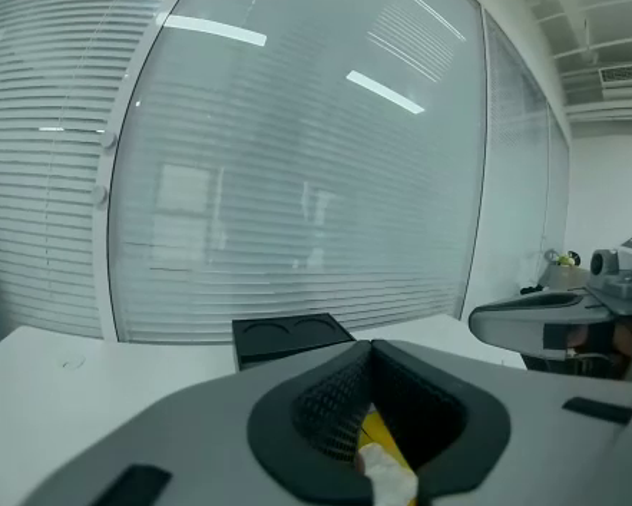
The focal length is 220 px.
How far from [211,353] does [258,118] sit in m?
0.47

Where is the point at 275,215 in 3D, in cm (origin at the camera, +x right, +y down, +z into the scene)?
(-8.4, -7.6, 44.8)

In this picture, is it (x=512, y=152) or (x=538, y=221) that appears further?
(x=538, y=221)

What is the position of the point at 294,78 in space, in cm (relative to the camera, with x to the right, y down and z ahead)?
(-6.2, -37.1, 39.0)

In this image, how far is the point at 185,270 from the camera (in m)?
0.41

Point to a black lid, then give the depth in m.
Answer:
[294, 337], 0.372 m

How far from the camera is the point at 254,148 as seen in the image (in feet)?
1.33

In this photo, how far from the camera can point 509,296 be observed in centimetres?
92.1

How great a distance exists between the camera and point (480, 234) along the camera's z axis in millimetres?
682

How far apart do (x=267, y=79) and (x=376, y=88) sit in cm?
27.2

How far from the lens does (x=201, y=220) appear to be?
40.3 centimetres

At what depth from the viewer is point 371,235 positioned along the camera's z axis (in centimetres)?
53.0

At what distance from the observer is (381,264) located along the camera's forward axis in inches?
21.99

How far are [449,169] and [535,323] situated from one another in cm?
64.5

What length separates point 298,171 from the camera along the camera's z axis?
44.2cm

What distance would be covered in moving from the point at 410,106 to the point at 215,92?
0.49 meters

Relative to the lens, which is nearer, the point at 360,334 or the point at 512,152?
the point at 360,334

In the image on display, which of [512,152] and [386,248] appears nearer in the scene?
[386,248]
